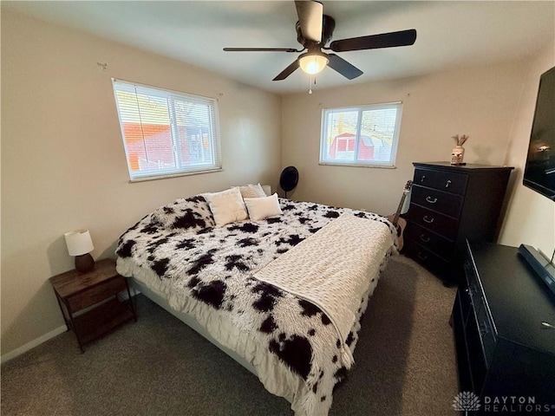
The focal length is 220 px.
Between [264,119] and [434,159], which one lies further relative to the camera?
[264,119]

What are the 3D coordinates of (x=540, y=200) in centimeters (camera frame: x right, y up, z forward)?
(200, 6, 165)

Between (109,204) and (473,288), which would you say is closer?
(473,288)

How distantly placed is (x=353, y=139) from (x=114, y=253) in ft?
11.3

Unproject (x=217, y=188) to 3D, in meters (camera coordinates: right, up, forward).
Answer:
(-0.84, 0.27, 3.05)

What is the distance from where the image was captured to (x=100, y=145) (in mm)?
1905

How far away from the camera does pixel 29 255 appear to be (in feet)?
5.37

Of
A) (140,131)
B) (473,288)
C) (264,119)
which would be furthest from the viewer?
(264,119)

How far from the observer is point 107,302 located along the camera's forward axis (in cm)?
206

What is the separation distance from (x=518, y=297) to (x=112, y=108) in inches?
122

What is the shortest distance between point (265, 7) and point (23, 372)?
2.97 m

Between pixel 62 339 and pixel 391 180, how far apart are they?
13.1ft

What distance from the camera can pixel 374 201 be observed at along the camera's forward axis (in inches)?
134

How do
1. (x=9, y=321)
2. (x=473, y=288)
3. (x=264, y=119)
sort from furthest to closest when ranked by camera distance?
1. (x=264, y=119)
2. (x=9, y=321)
3. (x=473, y=288)

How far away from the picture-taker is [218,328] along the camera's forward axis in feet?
4.01

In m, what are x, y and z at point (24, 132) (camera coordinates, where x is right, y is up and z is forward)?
(-1.78, 0.54, 1.54)

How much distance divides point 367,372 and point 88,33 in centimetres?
330

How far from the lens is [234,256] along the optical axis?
5.30ft

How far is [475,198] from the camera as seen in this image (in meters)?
2.12

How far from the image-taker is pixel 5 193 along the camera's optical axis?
4.93ft

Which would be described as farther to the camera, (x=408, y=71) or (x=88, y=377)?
(x=408, y=71)

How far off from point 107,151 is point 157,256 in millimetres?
1118

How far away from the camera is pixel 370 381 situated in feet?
4.61
